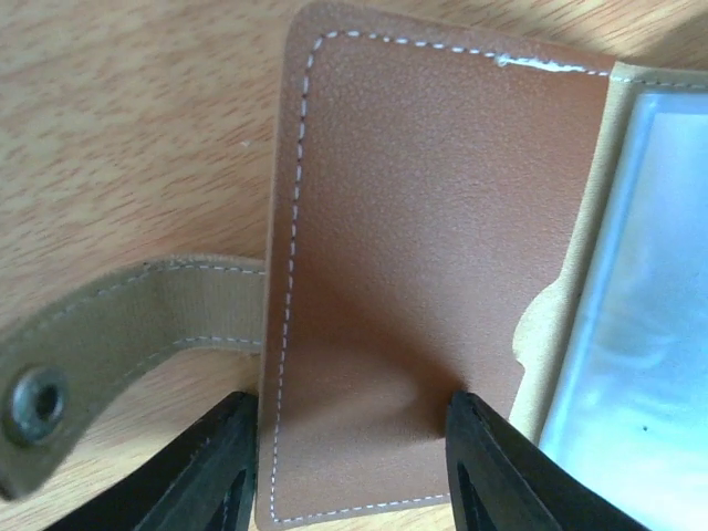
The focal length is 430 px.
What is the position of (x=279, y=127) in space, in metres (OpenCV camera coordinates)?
(-0.011, -0.021, 0.068)

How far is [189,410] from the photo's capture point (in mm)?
96

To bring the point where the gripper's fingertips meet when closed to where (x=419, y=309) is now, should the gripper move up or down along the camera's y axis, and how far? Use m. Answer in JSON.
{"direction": "up", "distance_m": 0.024}

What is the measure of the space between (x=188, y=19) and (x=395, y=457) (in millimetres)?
95

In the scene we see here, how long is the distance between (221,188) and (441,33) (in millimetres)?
47

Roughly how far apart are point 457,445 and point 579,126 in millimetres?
69

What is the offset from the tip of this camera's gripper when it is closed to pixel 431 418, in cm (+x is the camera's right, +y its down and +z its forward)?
(1.8, 0.1, 0.1)

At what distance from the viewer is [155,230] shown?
8.1 centimetres

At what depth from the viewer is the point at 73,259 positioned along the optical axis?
0.08m

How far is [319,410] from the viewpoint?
0.286ft

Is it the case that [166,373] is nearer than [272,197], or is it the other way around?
[272,197]

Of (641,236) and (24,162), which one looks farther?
(641,236)

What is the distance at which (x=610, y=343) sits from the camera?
104mm

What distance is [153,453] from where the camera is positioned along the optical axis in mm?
98

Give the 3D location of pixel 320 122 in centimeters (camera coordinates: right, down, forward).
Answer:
(-0.5, -2.2, 6.9)

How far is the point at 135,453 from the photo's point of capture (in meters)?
0.10

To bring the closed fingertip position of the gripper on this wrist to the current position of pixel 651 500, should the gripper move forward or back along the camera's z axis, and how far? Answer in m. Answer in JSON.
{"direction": "forward", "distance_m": 0.028}

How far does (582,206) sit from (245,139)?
0.07m

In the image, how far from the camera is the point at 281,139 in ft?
0.22

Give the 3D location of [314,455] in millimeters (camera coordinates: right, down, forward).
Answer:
(-8, 41, 91)

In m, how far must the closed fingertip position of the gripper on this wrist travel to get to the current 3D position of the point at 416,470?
0.02

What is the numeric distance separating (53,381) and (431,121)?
0.08 metres

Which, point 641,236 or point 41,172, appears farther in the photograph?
point 641,236

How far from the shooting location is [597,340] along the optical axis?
0.339 feet

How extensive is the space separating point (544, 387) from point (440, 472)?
0.03 meters
